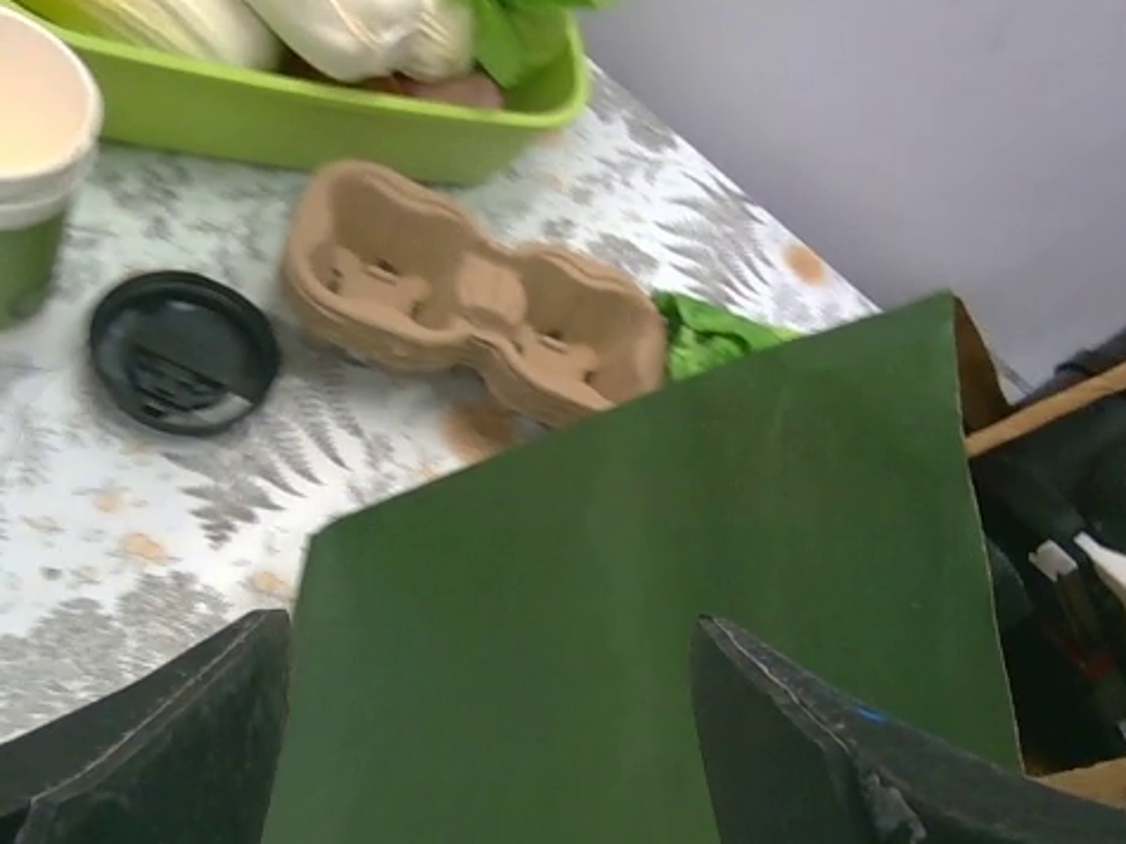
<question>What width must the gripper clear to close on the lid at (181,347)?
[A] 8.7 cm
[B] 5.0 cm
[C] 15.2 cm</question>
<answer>A</answer>
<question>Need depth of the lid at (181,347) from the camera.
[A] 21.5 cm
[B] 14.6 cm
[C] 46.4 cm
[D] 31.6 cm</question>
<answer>C</answer>
